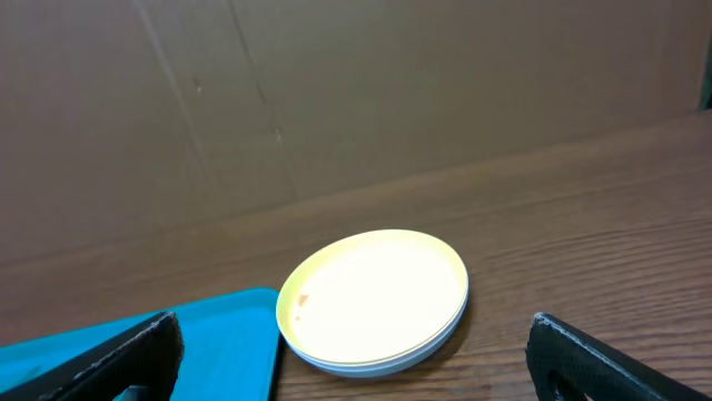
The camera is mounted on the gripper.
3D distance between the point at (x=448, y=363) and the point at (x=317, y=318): 5.2 in.
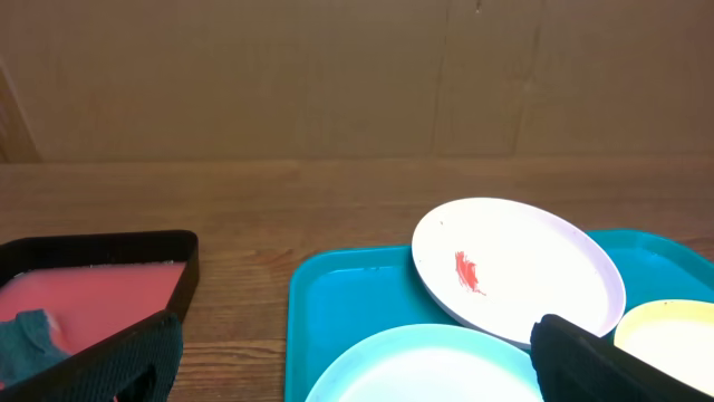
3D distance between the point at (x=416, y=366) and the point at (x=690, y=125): 27.4 in.
